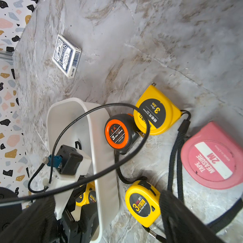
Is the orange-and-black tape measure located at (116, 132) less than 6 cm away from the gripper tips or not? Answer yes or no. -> no
